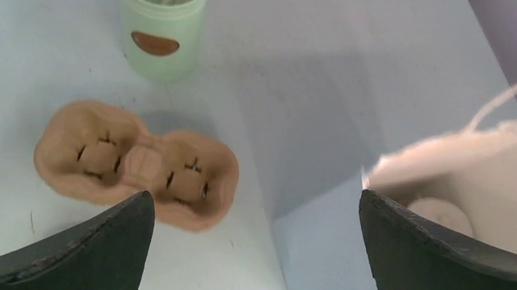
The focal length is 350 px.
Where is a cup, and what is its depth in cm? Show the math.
Location: (162, 26)
Opposite edges: (120, 15), (201, 27)
Apparent size = sqrt((201 - 120)^2 + (27 - 15)^2) = 82 px
Real size ≈ 9.5 cm
Distance = focal length * real size / apparent size = 350 * 9.5 / 82 = 40.5 cm
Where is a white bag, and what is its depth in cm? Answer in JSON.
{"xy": [513, 172], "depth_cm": 36.3}
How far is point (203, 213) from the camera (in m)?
0.41
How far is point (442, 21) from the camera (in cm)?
72.1
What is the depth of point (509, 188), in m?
0.37
